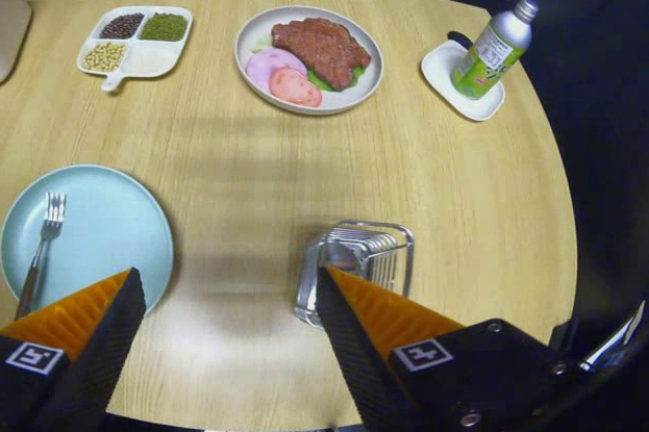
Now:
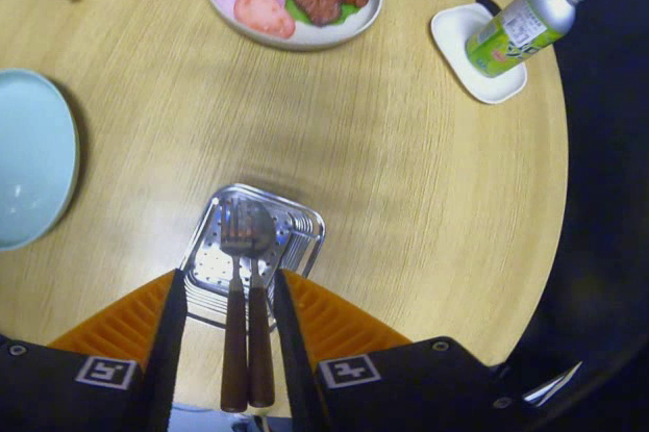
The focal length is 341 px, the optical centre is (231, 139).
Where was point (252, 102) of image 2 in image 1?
[307, 164]
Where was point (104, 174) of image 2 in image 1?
[193, 251]
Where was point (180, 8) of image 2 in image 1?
[220, 93]
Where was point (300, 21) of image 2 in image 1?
[324, 89]
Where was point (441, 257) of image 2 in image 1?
[485, 251]
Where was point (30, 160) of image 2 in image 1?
[116, 248]
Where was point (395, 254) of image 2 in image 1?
[451, 258]
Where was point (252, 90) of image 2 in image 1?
[304, 154]
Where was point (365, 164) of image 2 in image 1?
[408, 195]
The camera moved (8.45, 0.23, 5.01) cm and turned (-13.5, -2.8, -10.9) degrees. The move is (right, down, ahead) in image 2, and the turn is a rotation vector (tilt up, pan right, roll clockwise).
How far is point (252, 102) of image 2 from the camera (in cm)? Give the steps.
Same point in image 1: (307, 164)
Lens distortion: small
Without the rotation = (307, 164) rotated by (13.5, 2.8, 10.9) degrees = (327, 99)
Shift in x = 327 - 252 = 75 px
Pixels from centre = 327 - 231 = 96 px
Depth = (focal length * move right - pixels from centre * move ahead) / shift = (341 * 8.45 - 96 * 5.01) / 75 = (2881.45 - 480.96) / 75 = 2400.49 / 75 = 32.0 cm
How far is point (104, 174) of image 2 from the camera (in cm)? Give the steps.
Same point in image 1: (193, 251)
Lens distortion: too large to triangulate
Depth ≈ 30.6 cm
